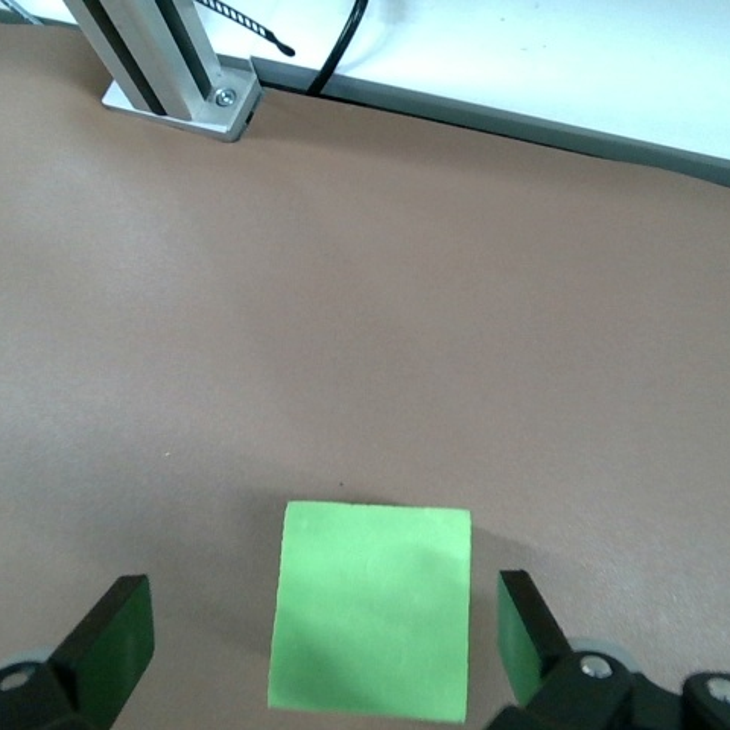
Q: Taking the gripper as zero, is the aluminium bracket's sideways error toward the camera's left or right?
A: left
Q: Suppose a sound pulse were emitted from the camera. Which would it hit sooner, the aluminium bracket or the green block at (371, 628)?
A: the green block
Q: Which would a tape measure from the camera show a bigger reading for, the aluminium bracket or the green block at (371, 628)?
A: the aluminium bracket
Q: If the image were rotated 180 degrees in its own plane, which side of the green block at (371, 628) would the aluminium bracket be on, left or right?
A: right
